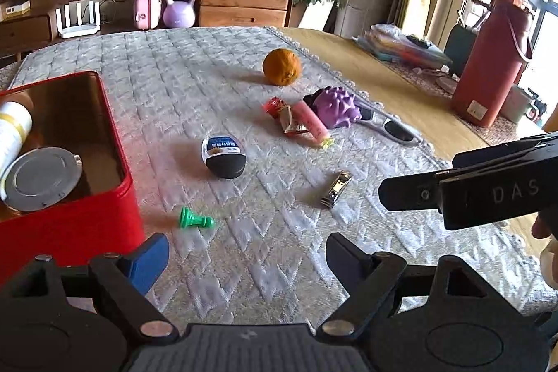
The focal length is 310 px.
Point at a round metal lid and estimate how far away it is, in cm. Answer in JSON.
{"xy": [42, 178], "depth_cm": 20.2}
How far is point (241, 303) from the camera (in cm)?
18.5
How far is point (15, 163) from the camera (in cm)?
20.9
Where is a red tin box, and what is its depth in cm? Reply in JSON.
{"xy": [44, 240], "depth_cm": 15.1}
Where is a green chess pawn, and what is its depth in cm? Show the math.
Pixel: (196, 218)
Endpoints: (178, 217), (212, 218)
Size in pixels = √((212 - 178)² + (218 - 217)²) = 34 px
True size ≈ 2.5 cm
Distance from the camera = focal length · true size / size in pixels = 310 · 2.5 / 34 = 22.8 cm
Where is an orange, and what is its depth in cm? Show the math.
Pixel: (281, 67)
Endpoints: (263, 72), (301, 62)
Size in pixels = √((301 - 263)² + (72 - 62)²) = 39 px
True size ≈ 5.4 cm
Distance from the camera = focal length · true size / size in pixels = 310 · 5.4 / 39 = 42.9 cm
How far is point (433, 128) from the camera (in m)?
0.407
